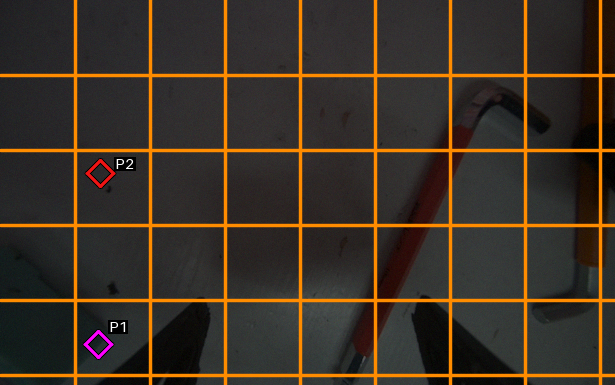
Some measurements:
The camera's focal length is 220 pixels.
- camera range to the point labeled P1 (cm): 10
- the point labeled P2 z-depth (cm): 10
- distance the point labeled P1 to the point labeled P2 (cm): 8
